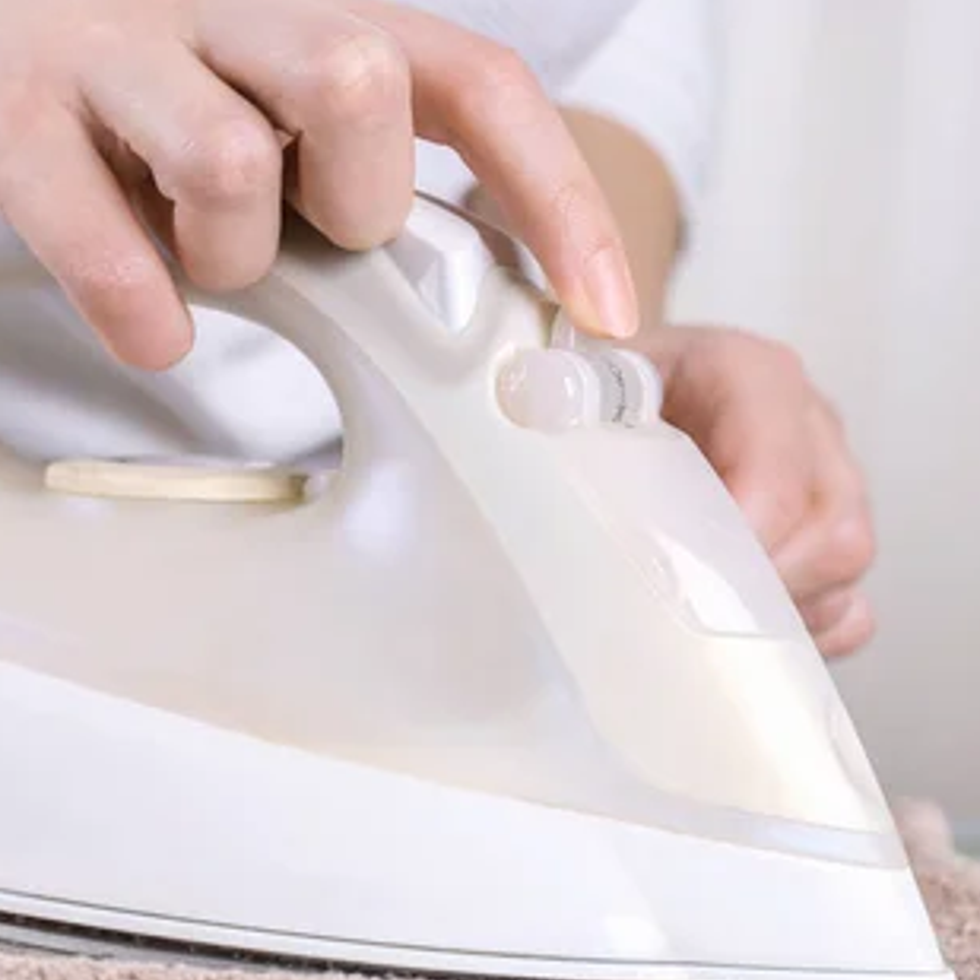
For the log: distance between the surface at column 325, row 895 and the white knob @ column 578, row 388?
About 10.1 centimeters.
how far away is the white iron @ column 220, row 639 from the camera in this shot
About 66.3 centimeters.
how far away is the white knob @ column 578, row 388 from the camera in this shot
About 63.5 centimeters.
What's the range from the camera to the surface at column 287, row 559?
About 66.7 centimeters.
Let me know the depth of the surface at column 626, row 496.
About 63.4 centimeters.
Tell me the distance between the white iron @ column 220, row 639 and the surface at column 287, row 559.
About 2.0 centimeters.
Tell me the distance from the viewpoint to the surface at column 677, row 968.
About 61.8 centimeters.
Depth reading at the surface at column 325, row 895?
About 63.5 centimeters.
